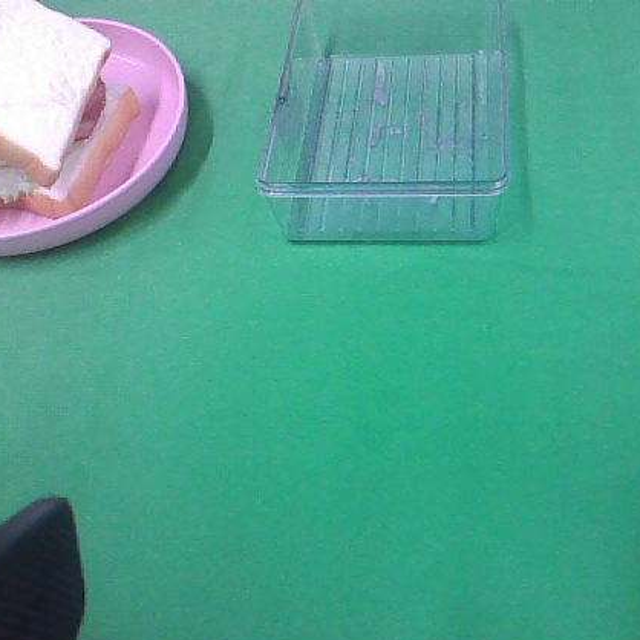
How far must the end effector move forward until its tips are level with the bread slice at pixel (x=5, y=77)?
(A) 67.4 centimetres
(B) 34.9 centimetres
(B) 34.9 centimetres
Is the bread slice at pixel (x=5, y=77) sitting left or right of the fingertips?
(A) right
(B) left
(B) left
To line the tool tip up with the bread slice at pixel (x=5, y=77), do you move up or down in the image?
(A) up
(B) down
(A) up
